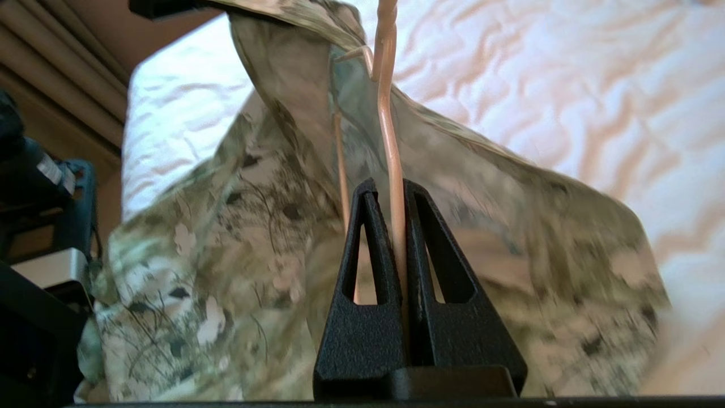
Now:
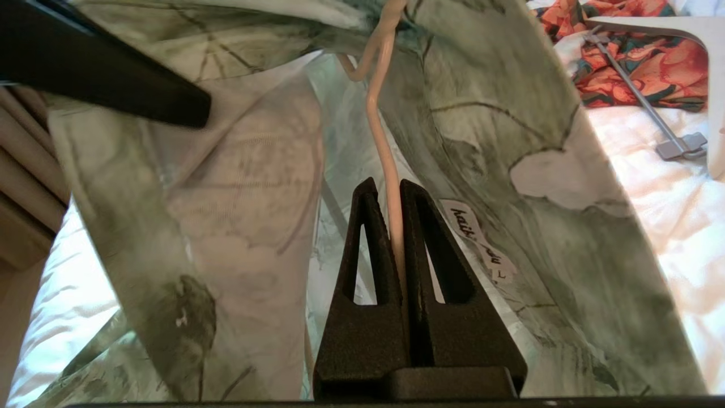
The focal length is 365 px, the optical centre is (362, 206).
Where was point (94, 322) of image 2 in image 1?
[165, 179]
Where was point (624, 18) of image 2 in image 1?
out of view
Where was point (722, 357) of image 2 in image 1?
[640, 141]
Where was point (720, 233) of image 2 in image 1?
[674, 52]
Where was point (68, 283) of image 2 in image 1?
[139, 158]
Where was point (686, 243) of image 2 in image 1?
[640, 64]
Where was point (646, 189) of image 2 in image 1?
[619, 24]
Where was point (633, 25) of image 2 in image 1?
out of view
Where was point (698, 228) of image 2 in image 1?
[656, 50]
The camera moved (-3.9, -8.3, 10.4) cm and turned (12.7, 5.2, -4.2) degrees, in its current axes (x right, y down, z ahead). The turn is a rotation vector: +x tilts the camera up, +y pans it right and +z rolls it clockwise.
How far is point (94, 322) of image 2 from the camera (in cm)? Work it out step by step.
Same point in image 1: (165, 179)
Lens distortion: small
Without the rotation = (165, 179) rotated by (-12.7, -5.2, 4.2) degrees = (119, 244)
Parallax in y = 244 - 322 = -78 px
Pixels from centre = 244 - 206 = 38 px
Depth = (focal length * move down - pixels from centre * move ahead) / parallax = (365 * (-8.3) - 38 * 10.4) / (-78) = (-3029.5 - 395.2) / (-78) = -3424.7 / (-78) = 43.9 cm
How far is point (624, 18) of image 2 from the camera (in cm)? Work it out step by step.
Same point in image 1: out of view, so can't triangulate
Depth: about 62.7 cm
